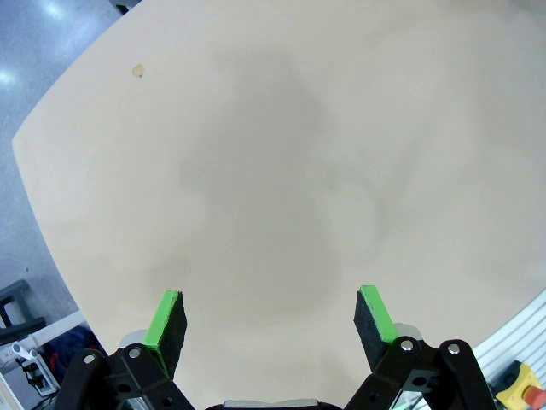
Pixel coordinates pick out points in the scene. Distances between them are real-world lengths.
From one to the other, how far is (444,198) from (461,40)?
187mm

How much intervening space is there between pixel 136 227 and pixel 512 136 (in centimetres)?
44.5

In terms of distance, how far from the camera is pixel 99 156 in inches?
13.28

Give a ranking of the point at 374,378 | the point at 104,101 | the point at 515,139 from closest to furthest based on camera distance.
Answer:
the point at 374,378 → the point at 515,139 → the point at 104,101

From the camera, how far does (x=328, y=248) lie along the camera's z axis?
12.02 inches

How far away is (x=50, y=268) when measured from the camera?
135.5cm

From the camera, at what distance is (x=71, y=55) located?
4.196 feet

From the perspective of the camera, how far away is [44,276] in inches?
53.81

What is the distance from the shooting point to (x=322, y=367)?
31.3 centimetres

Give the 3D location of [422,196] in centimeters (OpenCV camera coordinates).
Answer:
(15.4, -1.4, 28.9)

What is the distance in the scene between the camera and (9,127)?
4.499 ft

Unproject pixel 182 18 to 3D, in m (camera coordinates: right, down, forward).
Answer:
(-0.108, -0.232, 0.314)

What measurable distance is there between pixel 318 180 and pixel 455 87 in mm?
187

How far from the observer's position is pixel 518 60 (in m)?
0.257

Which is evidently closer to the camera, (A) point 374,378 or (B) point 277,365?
(A) point 374,378

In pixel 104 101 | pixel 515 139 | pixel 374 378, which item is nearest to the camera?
pixel 374 378

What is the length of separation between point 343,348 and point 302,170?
195 mm

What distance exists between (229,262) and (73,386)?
0.819 feet

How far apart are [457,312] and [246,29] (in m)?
0.392

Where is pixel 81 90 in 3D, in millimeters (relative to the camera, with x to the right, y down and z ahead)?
(-254, -161, 338)

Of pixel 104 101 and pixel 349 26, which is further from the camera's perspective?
pixel 104 101

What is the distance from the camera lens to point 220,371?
1.083ft

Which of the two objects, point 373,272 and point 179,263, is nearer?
point 373,272
